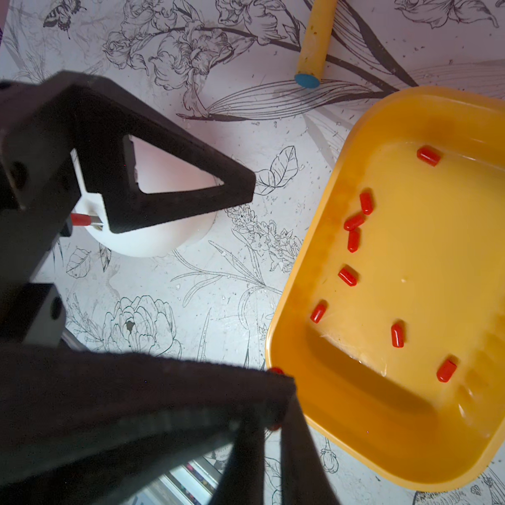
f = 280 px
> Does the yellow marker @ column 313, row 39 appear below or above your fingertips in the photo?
above
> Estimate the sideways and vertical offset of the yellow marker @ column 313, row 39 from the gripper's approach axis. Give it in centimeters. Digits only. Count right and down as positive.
[+3.6, -13.0]
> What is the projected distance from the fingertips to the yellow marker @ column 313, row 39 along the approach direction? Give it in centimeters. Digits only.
24.7
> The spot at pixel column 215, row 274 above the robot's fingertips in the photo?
yes
